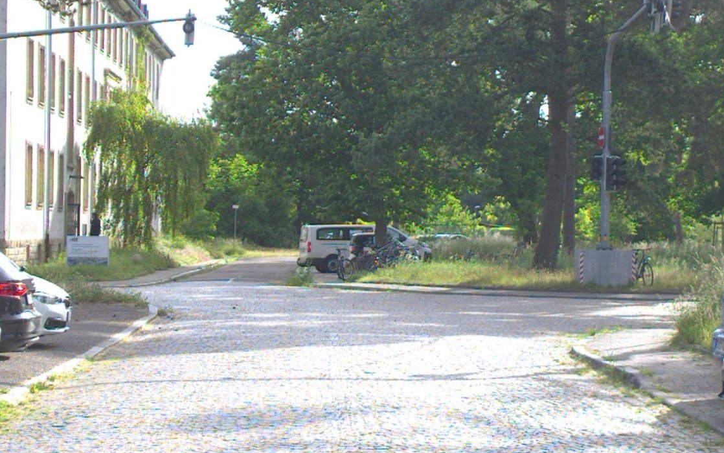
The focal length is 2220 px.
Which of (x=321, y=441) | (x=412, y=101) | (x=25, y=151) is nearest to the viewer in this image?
(x=321, y=441)

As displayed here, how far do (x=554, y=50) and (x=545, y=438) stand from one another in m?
46.0

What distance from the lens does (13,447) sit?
16.4 meters

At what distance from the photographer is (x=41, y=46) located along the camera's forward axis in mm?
71521

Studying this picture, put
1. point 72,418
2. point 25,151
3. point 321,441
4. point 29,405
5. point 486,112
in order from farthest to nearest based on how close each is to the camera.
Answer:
point 25,151
point 486,112
point 29,405
point 72,418
point 321,441

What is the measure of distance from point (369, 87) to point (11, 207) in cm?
1441

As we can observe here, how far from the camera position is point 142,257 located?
76073 millimetres

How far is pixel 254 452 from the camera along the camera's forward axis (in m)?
15.5

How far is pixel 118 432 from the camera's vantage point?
1702 centimetres

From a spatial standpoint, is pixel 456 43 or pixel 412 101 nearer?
pixel 456 43

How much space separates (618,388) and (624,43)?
128 ft

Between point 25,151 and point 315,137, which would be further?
point 315,137

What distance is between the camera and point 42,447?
16256 millimetres

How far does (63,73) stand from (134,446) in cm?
6225

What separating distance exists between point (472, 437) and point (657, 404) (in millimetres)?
5281

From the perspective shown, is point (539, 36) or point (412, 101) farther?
point (412, 101)

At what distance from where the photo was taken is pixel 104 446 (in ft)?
52.8

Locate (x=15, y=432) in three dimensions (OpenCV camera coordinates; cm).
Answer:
(-270, 160, 1724)

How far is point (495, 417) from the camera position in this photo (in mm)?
18978

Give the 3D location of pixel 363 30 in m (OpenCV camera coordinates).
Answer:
(0.05, -6.62, 75.48)

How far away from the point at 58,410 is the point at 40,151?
52.6 metres

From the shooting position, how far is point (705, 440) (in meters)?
18.2

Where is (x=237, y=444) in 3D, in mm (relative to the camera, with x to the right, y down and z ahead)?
(-890, 1562, 15941)
